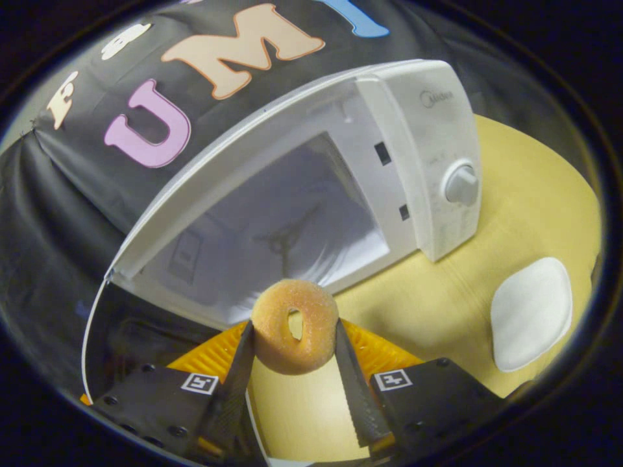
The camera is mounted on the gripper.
In this image, which is closer: the spot at [232, 322] or the spot at [265, 122]?
[a] the spot at [265, 122]
[b] the spot at [232, 322]
=> [a] the spot at [265, 122]
How much distance separates the camera from the spot at [336, 237]?
[a] 20.2 inches
[b] 11.8 inches
[c] 6.8 inches
=> [b] 11.8 inches
Going by depth from the camera, is the spot at [455, 228] the nearer one relative to the spot at [278, 222]?
[a] No
[b] Yes
=> [b] Yes
How far is the spot at [151, 295] from me, looking through this camera?
[a] 7.9 inches
[b] 14.5 inches
[c] 26.7 inches
[d] 49.0 inches
=> [a] 7.9 inches
Tell me the distance from the camera to the spot at [215, 153].
[a] 4.9 inches
[b] 8.3 inches
=> [a] 4.9 inches
Estimate the distance that separates the spot at [151, 295] and the spot at [265, 122].
[a] 10.4 inches
[b] 6.9 inches
[c] 4.6 inches
=> [a] 10.4 inches
